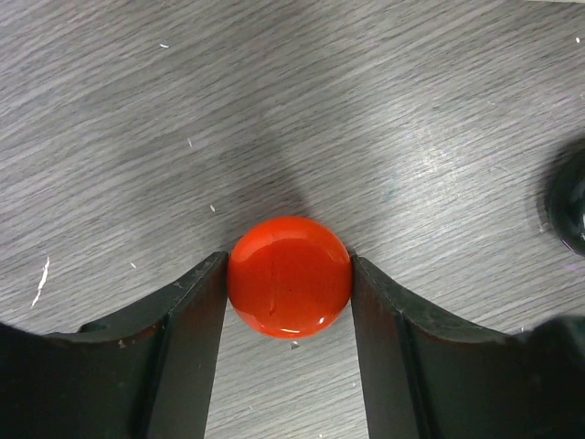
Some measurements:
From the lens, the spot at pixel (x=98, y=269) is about 15 centimetres away.
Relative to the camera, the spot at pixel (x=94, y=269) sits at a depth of 15 centimetres.
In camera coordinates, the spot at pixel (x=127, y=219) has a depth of 15 centimetres.
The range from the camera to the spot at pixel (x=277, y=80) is 13 centimetres.
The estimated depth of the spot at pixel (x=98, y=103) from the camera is 13 centimetres.
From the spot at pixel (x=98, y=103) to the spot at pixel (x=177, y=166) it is 4 centimetres.
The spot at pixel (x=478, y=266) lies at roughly 15 centimetres from the camera.
